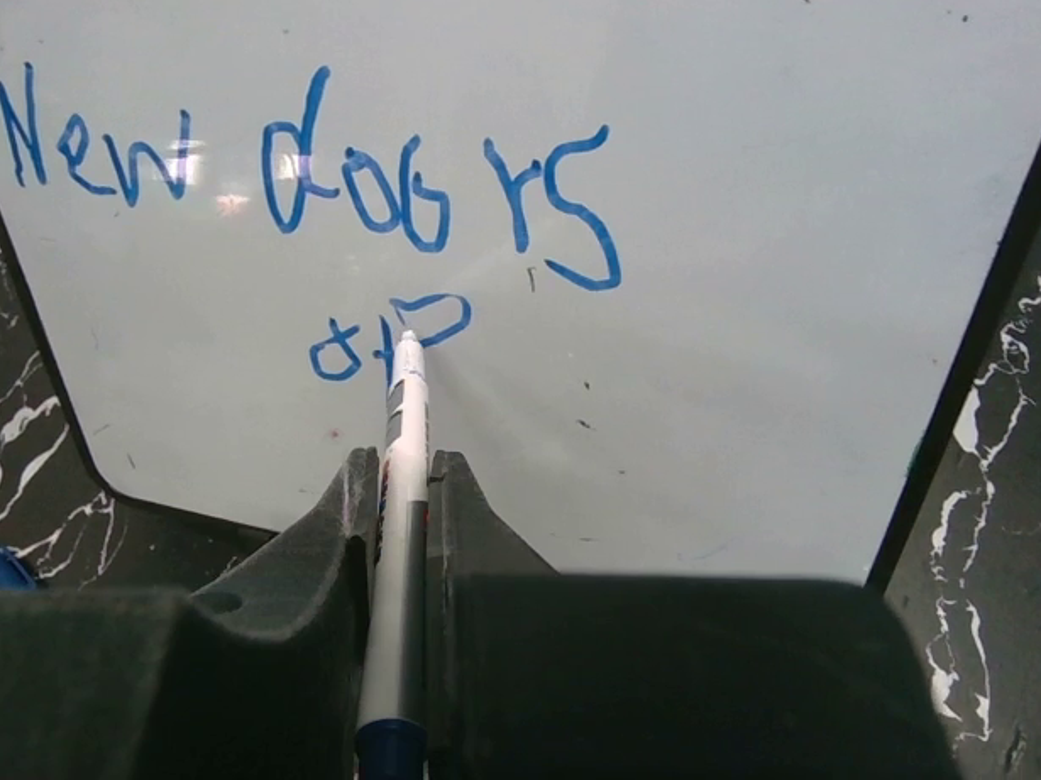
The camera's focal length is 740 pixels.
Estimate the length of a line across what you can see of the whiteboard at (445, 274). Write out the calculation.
Physical size ≈ 28.9 cm
Edges: (22, 274), (985, 274)
Size in pixels = 985 - 22 = 963 px
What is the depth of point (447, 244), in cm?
20.2
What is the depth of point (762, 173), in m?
0.17
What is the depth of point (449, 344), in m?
0.22
